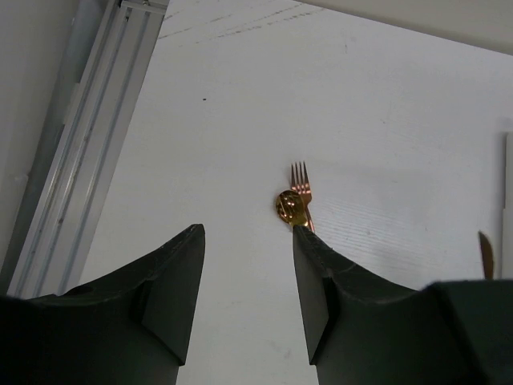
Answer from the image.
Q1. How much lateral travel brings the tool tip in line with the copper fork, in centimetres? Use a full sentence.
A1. I need to move sideways to line up with the copper fork, and the move is 6.5 cm right.

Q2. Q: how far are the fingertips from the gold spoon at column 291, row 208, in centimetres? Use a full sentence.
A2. Measured from the fingertips, the gold spoon at column 291, row 208 is 28.3 cm away.

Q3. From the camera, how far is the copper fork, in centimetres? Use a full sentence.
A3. The copper fork sits 44.7 cm from the camera.

